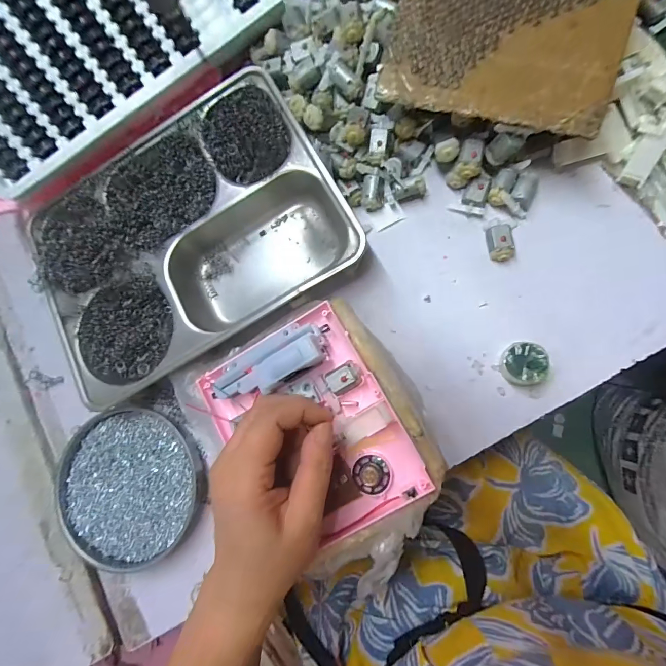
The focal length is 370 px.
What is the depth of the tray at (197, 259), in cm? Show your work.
Edge pixels: (54, 315), (320, 157)
True size: about 28.5 cm
Size in the image = sqrt((320 - 54)^2 + (315 - 157)^2) = 309 px
Distance from the camera = focal length * true size / size in the image = 370 * 28.5 / 309 = 34.1 cm
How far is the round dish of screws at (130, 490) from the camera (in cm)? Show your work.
Edge pixels: (130, 407), (130, 571)
True size: about 14.9 cm
Size in the image = 571 - 407 = 164 px
Distance from the camera = focal length * true size / size in the image = 370 * 14.9 / 164 = 33.6 cm
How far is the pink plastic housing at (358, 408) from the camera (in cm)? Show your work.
Edge pixels: (262, 338), (364, 529)
True size: about 16.9 cm
Size in the image = sqrt((364 - 262)^2 + (529 - 338)^2) = 217 px
Distance from the camera = focal length * true size / size in the image = 370 * 16.9 / 217 = 28.8 cm
